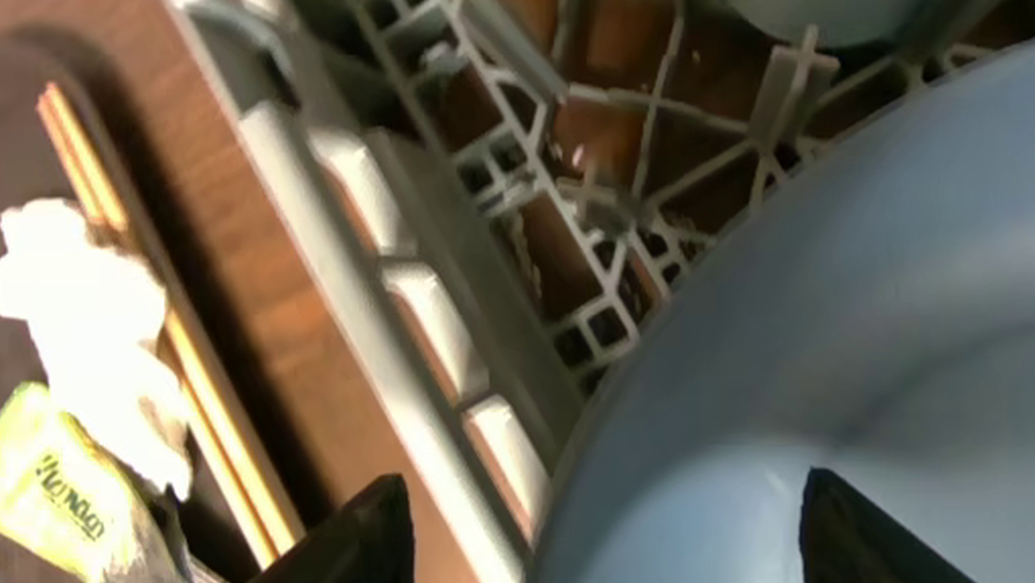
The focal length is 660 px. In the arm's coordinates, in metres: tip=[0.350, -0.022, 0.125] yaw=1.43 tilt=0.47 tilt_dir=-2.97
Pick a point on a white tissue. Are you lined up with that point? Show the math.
White tissue: at (72, 287)
Spot straight below the gripper: (673, 399)
Error right in the picture: about -0.227 m
Error up in the picture: about 0.035 m
Picture right, in the arm's axes = (cos(yaw), sin(yaw)) = (cos(1.43), sin(1.43)) = (0.140, 0.990)
Picture up, in the arm's axes = (-sin(yaw), cos(yaw)) = (-0.990, 0.140)
Move = error right * picture right + error up * picture up = -0.227 * (0.140, 0.990) + 0.035 * (-0.990, 0.140) = (-0.066, -0.220) m
Goal = tip + move = (0.350, -0.022) + (-0.066, -0.220) = (0.284, -0.242) m
Length of the move = sqrt((-0.066)^2 + (-0.220)^2) = 0.230 m
Lined up (within 0.02 m)? 0.230 >= 0.02, so no
